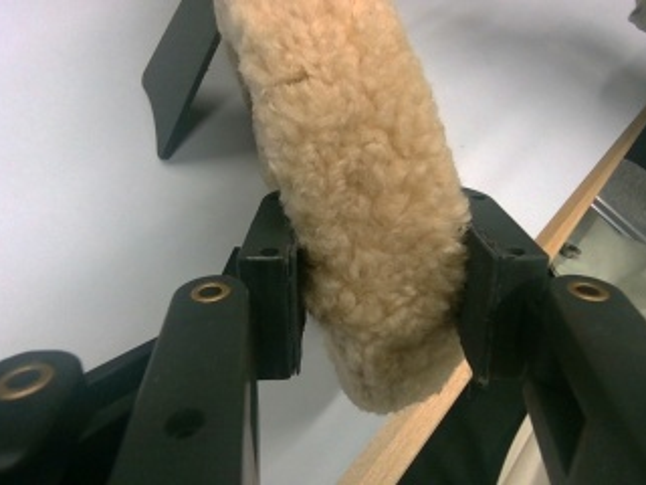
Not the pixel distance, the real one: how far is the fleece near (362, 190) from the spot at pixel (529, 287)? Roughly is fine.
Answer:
approximately 37 millimeters
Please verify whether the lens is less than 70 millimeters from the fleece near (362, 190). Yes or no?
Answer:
no
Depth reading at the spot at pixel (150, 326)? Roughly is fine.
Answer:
approximately 163 millimeters
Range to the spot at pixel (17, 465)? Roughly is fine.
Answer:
approximately 50 millimeters
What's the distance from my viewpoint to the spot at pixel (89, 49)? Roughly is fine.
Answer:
approximately 218 millimeters
